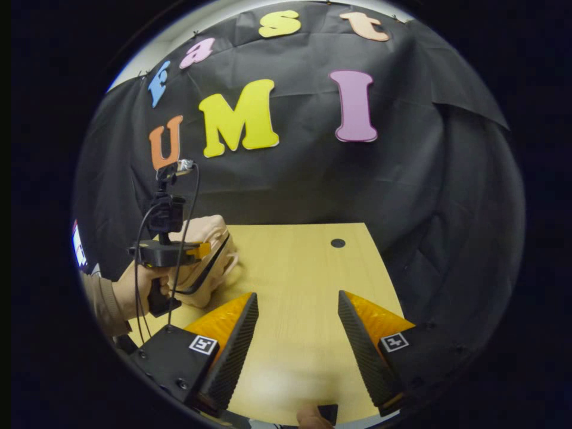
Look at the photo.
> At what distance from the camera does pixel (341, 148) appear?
Close to 23.6 in.
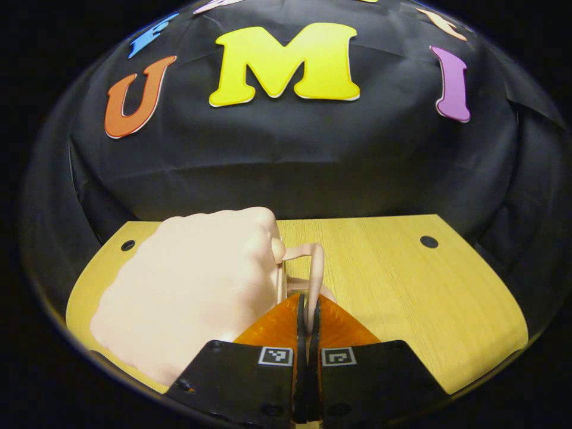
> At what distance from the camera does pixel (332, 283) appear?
Close to 12.2 in.
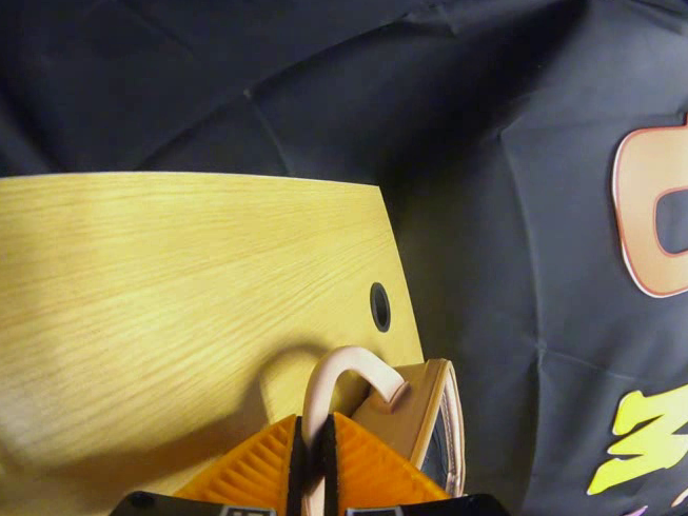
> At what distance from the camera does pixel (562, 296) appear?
Close to 15.3 in.
